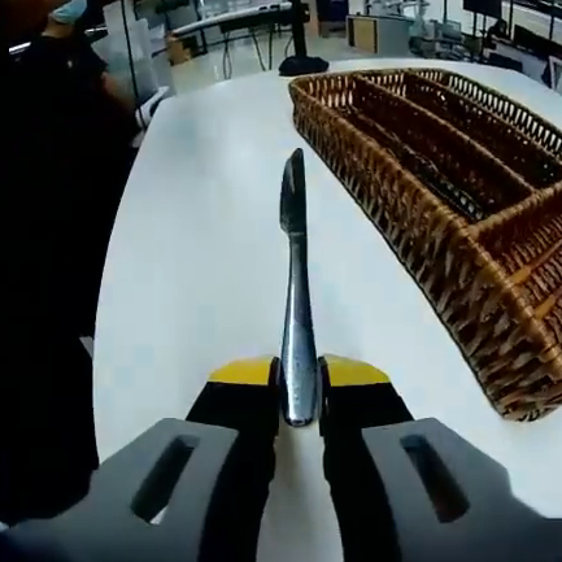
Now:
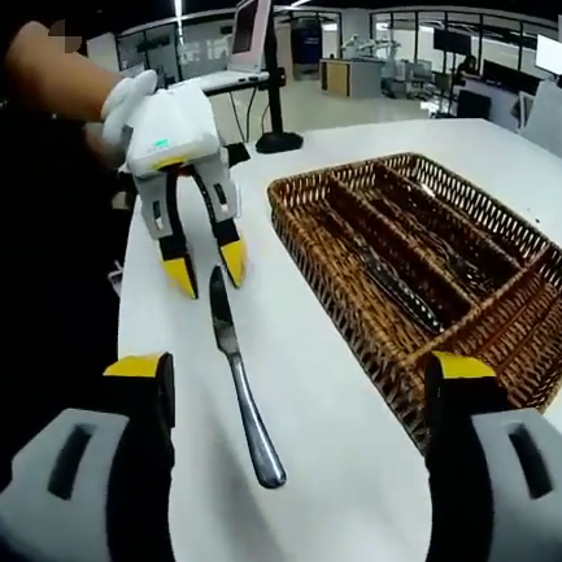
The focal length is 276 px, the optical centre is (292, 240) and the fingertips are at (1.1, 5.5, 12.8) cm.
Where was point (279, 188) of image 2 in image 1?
[302, 86]
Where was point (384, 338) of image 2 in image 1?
[437, 201]
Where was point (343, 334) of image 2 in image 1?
[376, 223]
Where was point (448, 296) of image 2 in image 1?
[500, 184]
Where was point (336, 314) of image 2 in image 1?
[367, 202]
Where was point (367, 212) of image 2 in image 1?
[401, 106]
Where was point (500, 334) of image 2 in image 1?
[557, 247]
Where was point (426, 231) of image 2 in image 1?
[465, 130]
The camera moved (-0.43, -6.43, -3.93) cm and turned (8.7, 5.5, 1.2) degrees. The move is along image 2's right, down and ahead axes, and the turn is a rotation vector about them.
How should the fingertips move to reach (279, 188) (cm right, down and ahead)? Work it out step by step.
Same point in image 1: (302, 86)
Lens distortion: too large to triangulate
Estimated depth ≈ 33.5 cm
Right of the camera = (x − centre x) × depth / focal length = (279 − 292) × 33.5 / 276 = -1.6 cm
Down from the camera = (y − centre y) × depth / focal length = (188 − 240) × 33.5 / 276 = -6.3 cm
From the fingertips = (right, down, depth) − fingertips = (-1.6, -6.3, 33.5) − (1.1, 5.5, 12.8) = (-2.7, -11.8, 20.7) cm
Would the fingertips close on that exact spot? no
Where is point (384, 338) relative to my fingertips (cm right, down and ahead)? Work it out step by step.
Same point in image 1: (437, 201)
Lens distortion: too large to triangulate
Estimated depth ≈ 16.2 cm
Right of the camera ≈ 5.9 cm
Down from the camera ≈ 6.3 cm
From the fingertips = (right, down, depth) − fingertips = (5.9, 6.3, 16.2) − (1.1, 5.5, 12.8) = (4.8, 0.8, 3.4) cm
Would the fingertips close on that exact spot? no
